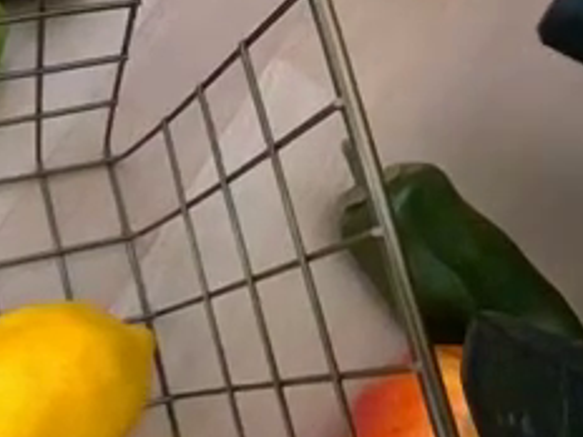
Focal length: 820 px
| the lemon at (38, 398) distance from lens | 0.222 m. |
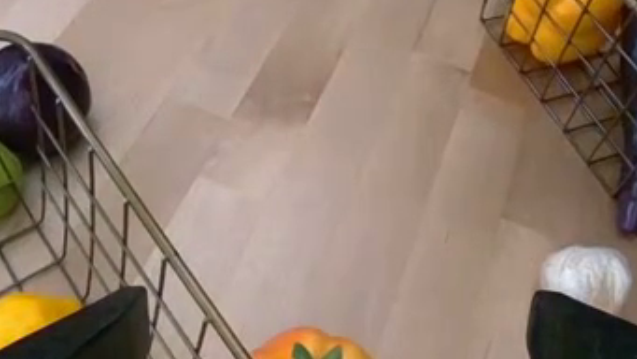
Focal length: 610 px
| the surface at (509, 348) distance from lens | 0.360 m. |
